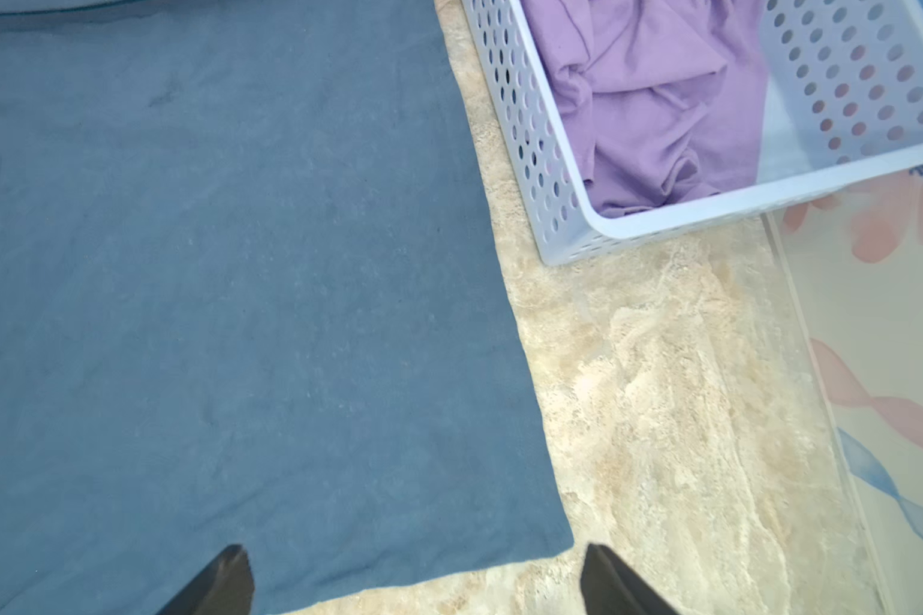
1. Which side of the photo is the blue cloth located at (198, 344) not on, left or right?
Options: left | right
right
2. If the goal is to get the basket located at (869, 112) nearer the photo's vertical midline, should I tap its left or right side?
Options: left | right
right
